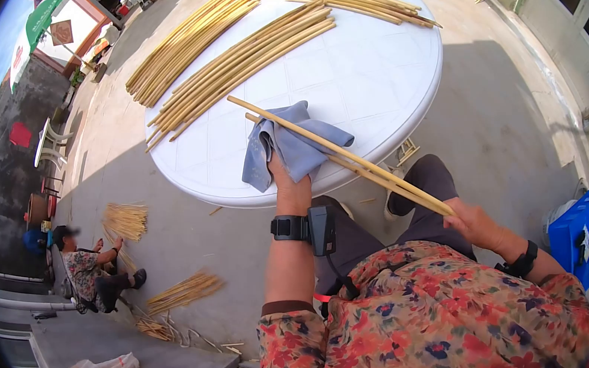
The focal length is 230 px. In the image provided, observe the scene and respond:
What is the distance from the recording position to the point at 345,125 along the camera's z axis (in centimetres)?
39.9

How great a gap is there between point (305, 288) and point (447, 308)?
0.194 m

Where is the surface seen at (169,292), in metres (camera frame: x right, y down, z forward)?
(-0.898, 0.760, 1.319)

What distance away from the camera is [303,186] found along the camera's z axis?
0.349 meters

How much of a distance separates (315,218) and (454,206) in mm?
232

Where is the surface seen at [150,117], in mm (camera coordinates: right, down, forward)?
(-471, -210, 615)

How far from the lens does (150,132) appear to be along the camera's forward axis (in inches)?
22.08

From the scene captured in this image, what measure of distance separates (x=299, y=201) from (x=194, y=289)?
1259 millimetres

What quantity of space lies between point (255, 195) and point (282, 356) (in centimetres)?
28.5

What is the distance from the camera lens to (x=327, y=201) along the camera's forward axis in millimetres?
655

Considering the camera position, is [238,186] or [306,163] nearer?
[306,163]

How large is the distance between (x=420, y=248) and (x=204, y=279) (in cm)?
122.1

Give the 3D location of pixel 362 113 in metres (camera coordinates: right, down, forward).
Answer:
(0.123, -0.128, 0.392)

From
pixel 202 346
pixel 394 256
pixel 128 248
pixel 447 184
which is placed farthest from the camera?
pixel 128 248

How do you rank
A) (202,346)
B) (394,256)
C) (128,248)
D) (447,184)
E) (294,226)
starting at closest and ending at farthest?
1. (294,226)
2. (394,256)
3. (447,184)
4. (202,346)
5. (128,248)

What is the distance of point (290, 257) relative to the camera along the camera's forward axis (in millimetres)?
313

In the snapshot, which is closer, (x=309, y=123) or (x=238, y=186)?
(x=309, y=123)

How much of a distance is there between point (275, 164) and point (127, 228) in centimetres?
194.0

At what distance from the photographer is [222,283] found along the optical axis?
3.854ft

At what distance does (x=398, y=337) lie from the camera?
0.559 feet

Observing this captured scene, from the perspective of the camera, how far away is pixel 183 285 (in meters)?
1.257

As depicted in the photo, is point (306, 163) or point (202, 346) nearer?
point (306, 163)

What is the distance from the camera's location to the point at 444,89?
3.233 feet
